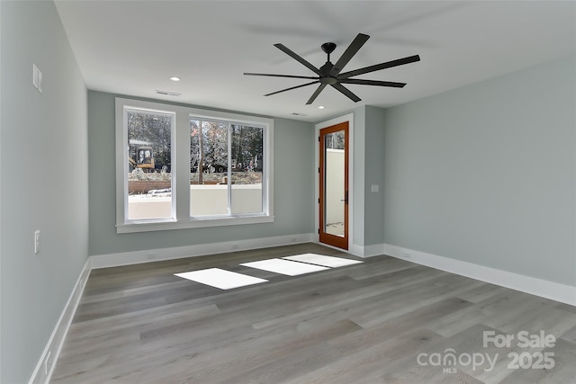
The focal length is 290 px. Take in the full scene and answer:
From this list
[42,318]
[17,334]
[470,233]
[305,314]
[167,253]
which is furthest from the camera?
[167,253]

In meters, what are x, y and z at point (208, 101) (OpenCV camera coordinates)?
(-1.34, -1.53, 4.88)

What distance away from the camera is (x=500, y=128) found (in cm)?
374

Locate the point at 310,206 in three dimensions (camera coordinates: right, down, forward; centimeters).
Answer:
(51, 32, 649)

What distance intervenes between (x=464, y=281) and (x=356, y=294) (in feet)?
5.37

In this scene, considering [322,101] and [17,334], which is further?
[322,101]

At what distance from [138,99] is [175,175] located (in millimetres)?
1334

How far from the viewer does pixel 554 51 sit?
305 centimetres

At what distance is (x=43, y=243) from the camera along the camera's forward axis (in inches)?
76.2

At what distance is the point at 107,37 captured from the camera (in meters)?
2.78

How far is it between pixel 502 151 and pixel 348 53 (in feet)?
8.94

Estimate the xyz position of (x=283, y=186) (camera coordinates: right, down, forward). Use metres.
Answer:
(-0.09, -0.11, 6.14)

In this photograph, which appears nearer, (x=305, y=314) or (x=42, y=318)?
(x=42, y=318)

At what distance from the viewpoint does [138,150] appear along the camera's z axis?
4.79 m

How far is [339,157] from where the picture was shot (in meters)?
5.75

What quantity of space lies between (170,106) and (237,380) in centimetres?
435

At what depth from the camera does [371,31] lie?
2670 millimetres

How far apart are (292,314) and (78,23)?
10.8ft

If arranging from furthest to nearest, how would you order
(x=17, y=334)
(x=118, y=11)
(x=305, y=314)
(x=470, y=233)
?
(x=470, y=233)
(x=305, y=314)
(x=118, y=11)
(x=17, y=334)

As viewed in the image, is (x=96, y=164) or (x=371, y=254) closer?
(x=96, y=164)

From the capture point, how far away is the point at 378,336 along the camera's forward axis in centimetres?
248

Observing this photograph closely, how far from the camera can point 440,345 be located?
7.66 ft

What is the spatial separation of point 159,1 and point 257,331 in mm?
2825
